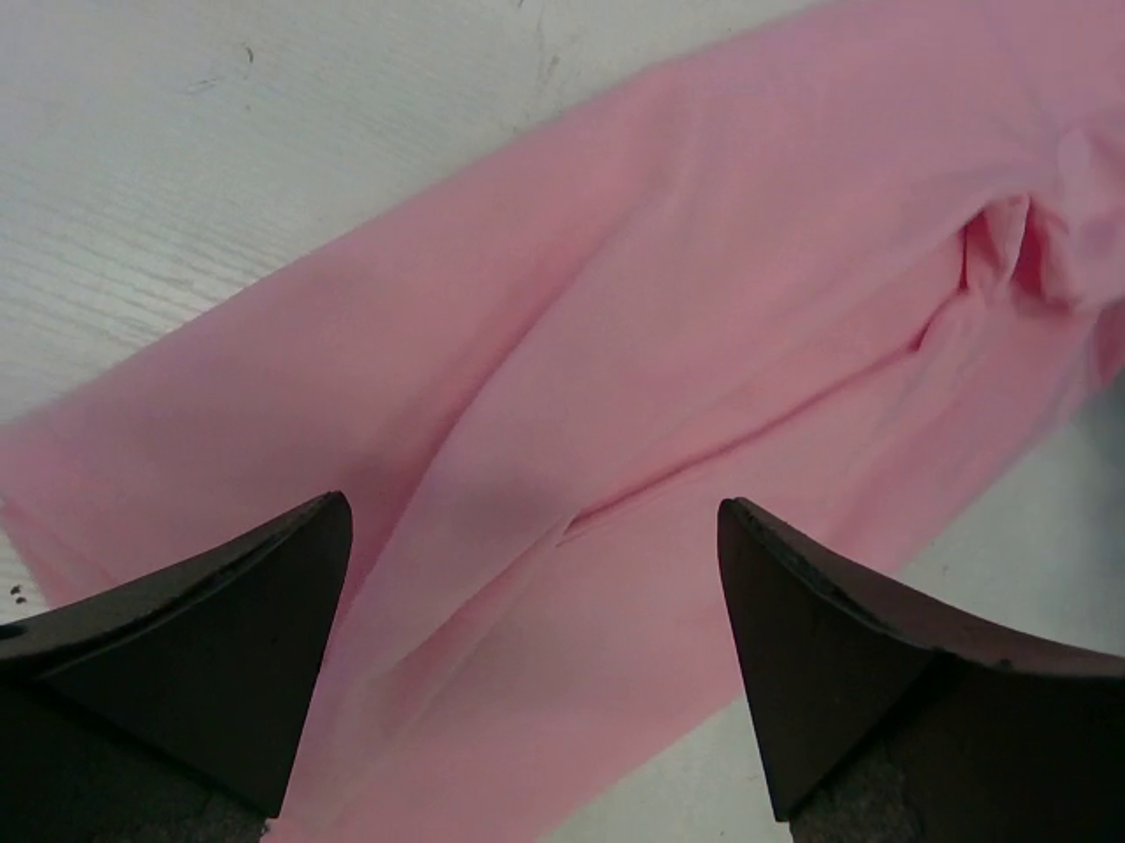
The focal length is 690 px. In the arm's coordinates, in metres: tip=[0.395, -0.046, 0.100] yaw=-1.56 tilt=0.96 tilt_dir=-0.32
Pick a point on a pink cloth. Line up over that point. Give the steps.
Pink cloth: pixel (805, 273)
Where the gripper would land: (449, 483)
Gap right in the image: about 0.137 m
Gap up in the image: about 0.078 m
Image right, in the arm's axes = (cos(yaw), sin(yaw)) = (cos(-1.56), sin(-1.56)) = (0.011, -1.000)
Image up, in the arm's axes = (-sin(yaw), cos(yaw)) = (1.000, 0.011)
Move = gap right * image right + gap up * image up = 0.137 * (0.011, -1.000) + 0.078 * (1.000, 0.011) = (0.080, -0.136) m
Goal = tip + move = (0.395, -0.046) + (0.080, -0.136) = (0.475, -0.182) m
Length of the move = sqrt(0.080^2 + (-0.136)^2) = 0.158 m
Lined up before moving (within 0.02 m)? 0.158 >= 0.02, so no
